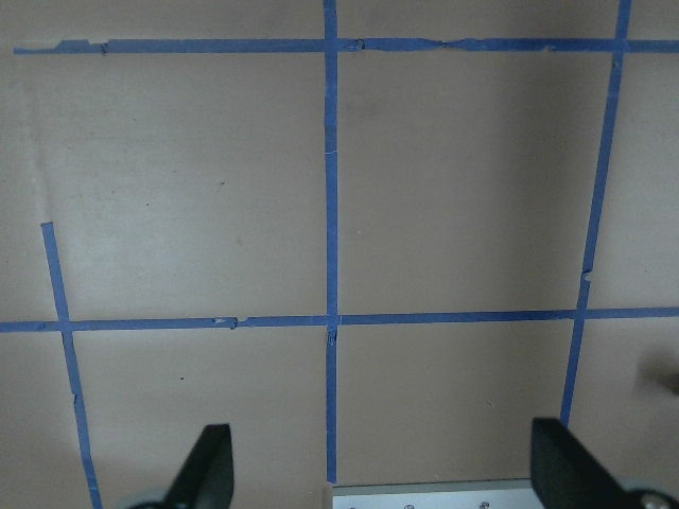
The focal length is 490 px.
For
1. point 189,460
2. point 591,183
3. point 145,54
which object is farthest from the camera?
point 591,183

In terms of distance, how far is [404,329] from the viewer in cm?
46.6

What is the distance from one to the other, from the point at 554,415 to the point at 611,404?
0.196ft

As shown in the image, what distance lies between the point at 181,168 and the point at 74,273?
13.8 cm

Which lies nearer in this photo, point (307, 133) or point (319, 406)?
point (307, 133)

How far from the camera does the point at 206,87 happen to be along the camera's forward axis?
0.396m

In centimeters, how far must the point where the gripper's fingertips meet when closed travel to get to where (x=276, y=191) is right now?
29.4

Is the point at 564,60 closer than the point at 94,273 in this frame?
Yes

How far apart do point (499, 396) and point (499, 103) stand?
28.3 cm

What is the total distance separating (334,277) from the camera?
44.8cm

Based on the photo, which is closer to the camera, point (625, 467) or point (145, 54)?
point (145, 54)

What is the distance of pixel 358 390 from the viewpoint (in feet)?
1.584

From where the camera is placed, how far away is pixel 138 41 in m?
0.384

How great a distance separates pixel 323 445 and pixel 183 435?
14.0 cm

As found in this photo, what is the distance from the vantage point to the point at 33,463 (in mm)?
491

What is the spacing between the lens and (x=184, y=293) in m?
0.445

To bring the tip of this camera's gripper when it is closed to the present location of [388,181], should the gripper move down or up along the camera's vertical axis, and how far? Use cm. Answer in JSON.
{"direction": "up", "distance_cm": 12.0}

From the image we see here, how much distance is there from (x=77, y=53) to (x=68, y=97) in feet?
0.115

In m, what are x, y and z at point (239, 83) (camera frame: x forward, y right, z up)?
(0.396, -0.086, 0.136)

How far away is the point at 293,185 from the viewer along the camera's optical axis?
42.2 centimetres

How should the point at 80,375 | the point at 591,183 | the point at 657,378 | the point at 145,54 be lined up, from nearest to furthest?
the point at 145,54 < the point at 591,183 < the point at 80,375 < the point at 657,378

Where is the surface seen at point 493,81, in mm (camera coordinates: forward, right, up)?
(404, 122, 141)

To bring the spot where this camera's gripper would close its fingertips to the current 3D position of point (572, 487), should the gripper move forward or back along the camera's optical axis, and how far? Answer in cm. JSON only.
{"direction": "back", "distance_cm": 4.1}

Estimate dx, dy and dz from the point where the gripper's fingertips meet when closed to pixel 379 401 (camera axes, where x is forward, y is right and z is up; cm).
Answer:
(32.8, 2.3, -8.9)

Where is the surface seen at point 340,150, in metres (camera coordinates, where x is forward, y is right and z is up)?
(0.415, -0.005, 0.086)

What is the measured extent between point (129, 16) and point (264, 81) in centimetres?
11.2

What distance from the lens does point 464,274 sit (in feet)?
1.485
